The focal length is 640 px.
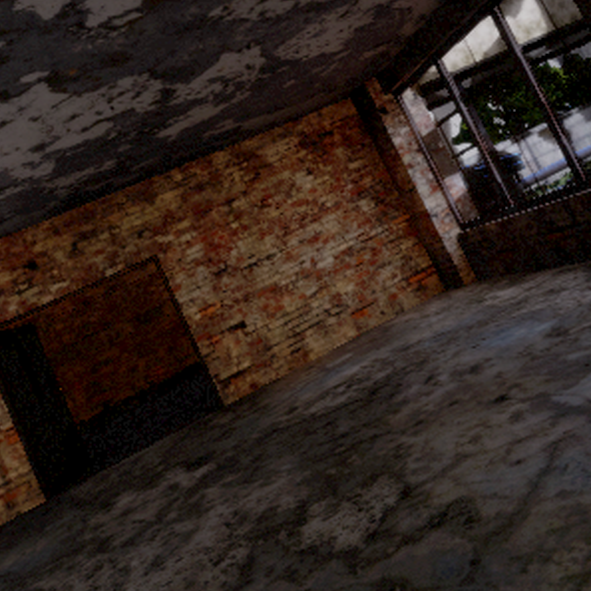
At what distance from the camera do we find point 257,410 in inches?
288

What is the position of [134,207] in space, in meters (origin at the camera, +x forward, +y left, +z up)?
(8.49, 2.20, 1.23)

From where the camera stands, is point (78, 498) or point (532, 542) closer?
point (532, 542)

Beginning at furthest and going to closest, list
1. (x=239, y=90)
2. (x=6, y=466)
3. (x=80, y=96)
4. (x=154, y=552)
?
(x=6, y=466), (x=239, y=90), (x=80, y=96), (x=154, y=552)

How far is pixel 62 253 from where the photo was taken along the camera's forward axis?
8.25 meters

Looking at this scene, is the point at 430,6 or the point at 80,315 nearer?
the point at 430,6

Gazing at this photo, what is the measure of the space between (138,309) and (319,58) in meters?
11.8

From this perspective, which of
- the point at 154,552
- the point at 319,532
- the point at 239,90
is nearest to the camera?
the point at 319,532

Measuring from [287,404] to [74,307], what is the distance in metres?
11.5

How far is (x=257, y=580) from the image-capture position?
10.8 ft

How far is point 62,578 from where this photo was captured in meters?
4.79

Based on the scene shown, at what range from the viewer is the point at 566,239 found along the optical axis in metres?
6.91

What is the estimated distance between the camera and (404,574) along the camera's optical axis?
272cm

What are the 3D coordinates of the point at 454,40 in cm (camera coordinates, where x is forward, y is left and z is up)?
(709, -184, 298)

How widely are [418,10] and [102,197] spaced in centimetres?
468

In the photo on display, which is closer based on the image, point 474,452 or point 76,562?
point 474,452

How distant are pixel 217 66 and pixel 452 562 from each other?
14.5ft

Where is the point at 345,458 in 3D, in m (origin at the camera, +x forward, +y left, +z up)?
(4.39, -0.32, -1.04)

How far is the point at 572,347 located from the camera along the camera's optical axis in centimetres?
439

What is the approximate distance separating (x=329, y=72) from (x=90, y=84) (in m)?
3.57

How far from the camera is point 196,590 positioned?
11.6ft

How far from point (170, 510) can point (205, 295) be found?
3.89 metres

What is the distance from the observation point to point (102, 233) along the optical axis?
27.5ft
